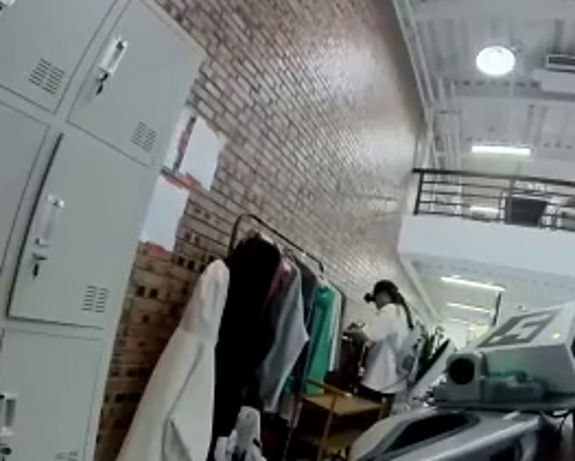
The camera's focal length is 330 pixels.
distance camera to point column 344, row 154: 3.1 meters
Distance (point column 394, row 289, point column 344, row 154): 1.3 meters
far object point column 396, row 258 vs point column 307, row 398: point column 396, row 258
camera depth of point column 394, row 289: 2.5 meters
point column 42, row 40 depth: 0.6 meters
closest between point column 552, row 333 and point column 287, row 442: point column 552, row 333
